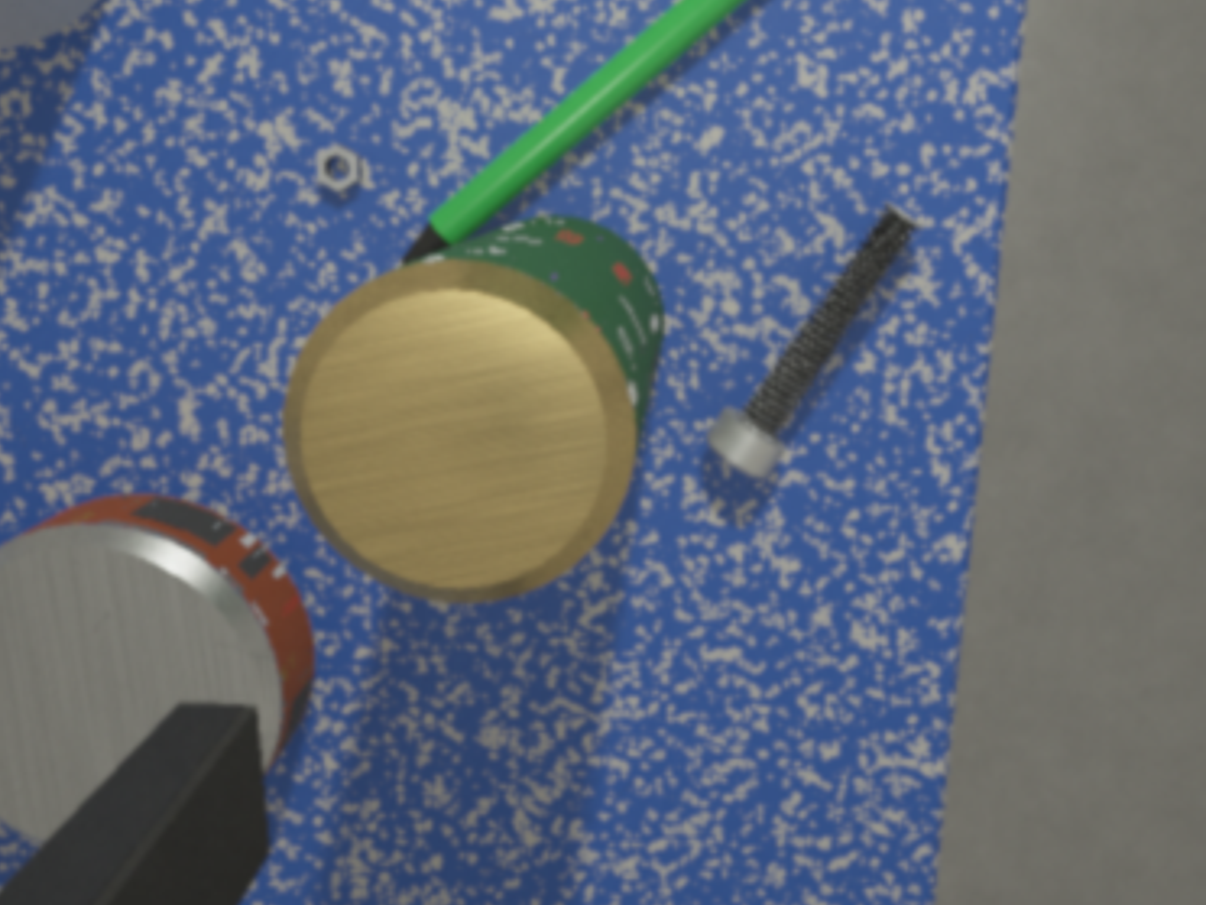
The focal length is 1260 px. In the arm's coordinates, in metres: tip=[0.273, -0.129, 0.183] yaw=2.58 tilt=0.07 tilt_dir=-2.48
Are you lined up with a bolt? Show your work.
Bolt: pixel (808, 351)
Where the gripper would land: (758, 374)
Gap right in the picture ≈ 0.011 m
Gap up in the picture ≈ 0.008 m
Picture right, in the arm's axes = (cos(yaw), sin(yaw)) = (cos(2.58), sin(2.58)) = (-0.846, 0.533)
Picture up, in the arm's axes = (-sin(yaw), cos(yaw)) = (-0.533, -0.846)
Move = gap right × picture right + gap up × picture up = 0.011 × (-0.846, 0.533) + 0.008 × (-0.533, -0.846) = (-0.014, -0.001) m
Target = tip + move = (0.273, -0.129) + (-0.014, -0.001) = (0.259, -0.130) m
Distance to move = √((-0.014)² + (-0.001)²) = 0.014 m
Lined up (within 0.02 m)? 0.014 < 0.02, so yes
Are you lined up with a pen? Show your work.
Pen: pixel (630, 69)
Where the gripper would land: (758, 374)
Gap right in the picture ≈ -0.032 m
Gap up in the picture ≈ 0.074 m
Picture right, in the arm's axes = (cos(yaw), sin(yaw)) = (cos(2.58), sin(2.58)) = (-0.846, 0.533)
Picture up, in the arm's axes = (-sin(yaw), cos(yaw)) = (-0.533, -0.846)
Move = gap right × picture right + gap up × picture up = -0.032 × (-0.846, 0.533) + 0.074 × (-0.533, -0.846) = (-0.012, -0.080) m
Target = tip + move = (0.273, -0.129) + (-0.012, -0.080) = (0.261, -0.209) m
Distance to move = √((-0.012)² + (-0.080)²) = 0.081 m
Lined up (within 0.02 m)? 0.081 ≥ 0.02, so no
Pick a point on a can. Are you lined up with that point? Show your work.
Can: pixel (478, 410)
Where the gripper would land: (758, 374)
Gap right in the picture ≈ -0.047 m
Gap up in the picture ≈ 0.018 m (as if seen from straight overhead; perspective puts the point's pixel below the landing spot)
Picture right, in the arm's axes = (cos(yaw), sin(yaw)) = (cos(2.58), sin(2.58)) = (-0.846, 0.533)
Picture up, in the arm's axes = (-sin(yaw), cos(yaw)) = (-0.533, -0.846)
Move = gap right × picture right + gap up × picture up = -0.047 × (-0.846, 0.533) + 0.018 × (-0.533, -0.846) = (0.030, -0.040) m
Target = tip + move = (0.273, -0.129) + (0.030, -0.040) = (0.303, -0.169) m
Distance to move = √(0.030² + (-0.040)²) = 0.050 m
Lined up (within 0.02 m)? 0.050 ≥ 0.02, so no
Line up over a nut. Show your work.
Nut: pixel (325, 167)
Where the gripper would land: (758, 374)
Gap right in the picture ≈ -0.107 m
Gap up in the picture ≈ 0.051 m
Picture right, in the arm's axes = (cos(yaw), sin(yaw)) = (cos(2.58), sin(2.58)) = (-0.846, 0.533)
Picture up, in the arm's axes = (-sin(yaw), cos(yaw)) = (-0.533, -0.846)
Move = gap right × picture right + gap up × picture up = -0.107 × (-0.846, 0.533) + 0.051 × (-0.533, -0.846) = (0.063, -0.100) m
Target = tip + move = (0.273, -0.129) + (0.063, -0.100) = (0.336, -0.229) m
Distance to move = √(0.063² + (-0.100)²) = 0.118 m
Lined up to begin with (within 0.02 m)? 0.118 ≥ 0.02, so no
